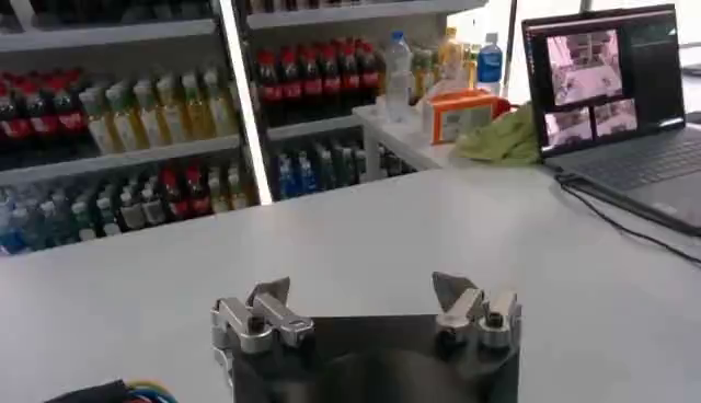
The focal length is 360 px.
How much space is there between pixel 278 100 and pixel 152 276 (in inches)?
36.76

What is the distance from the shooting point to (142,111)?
1.137 meters

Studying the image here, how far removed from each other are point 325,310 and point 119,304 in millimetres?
229

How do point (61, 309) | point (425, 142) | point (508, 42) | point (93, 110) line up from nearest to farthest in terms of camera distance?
point (61, 309) → point (425, 142) → point (93, 110) → point (508, 42)

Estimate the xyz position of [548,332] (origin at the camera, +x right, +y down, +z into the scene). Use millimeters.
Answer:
(171, 110, 317)

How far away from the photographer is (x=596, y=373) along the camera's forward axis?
278 mm

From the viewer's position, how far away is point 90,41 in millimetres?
1018

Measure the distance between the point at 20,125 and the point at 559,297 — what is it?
4.635 feet

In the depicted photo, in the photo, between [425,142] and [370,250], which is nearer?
[370,250]

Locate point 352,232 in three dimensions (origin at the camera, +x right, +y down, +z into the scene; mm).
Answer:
(-3, 33, 490)

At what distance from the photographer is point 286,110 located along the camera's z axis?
128.1 centimetres

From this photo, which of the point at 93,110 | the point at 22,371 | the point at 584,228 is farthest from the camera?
the point at 93,110

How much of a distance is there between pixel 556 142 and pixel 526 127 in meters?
0.059

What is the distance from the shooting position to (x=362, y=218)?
522mm

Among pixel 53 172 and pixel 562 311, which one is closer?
pixel 562 311

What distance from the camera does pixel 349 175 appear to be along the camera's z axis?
4.642 feet

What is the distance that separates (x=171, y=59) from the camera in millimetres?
1407

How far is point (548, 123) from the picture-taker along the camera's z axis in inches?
24.93

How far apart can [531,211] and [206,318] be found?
43.4 cm

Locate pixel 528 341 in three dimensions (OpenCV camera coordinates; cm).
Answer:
(15.1, 11.5, 31.2)

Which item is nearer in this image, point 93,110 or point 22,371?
point 22,371

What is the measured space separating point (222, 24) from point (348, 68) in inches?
17.29

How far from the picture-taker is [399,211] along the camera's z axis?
0.531m
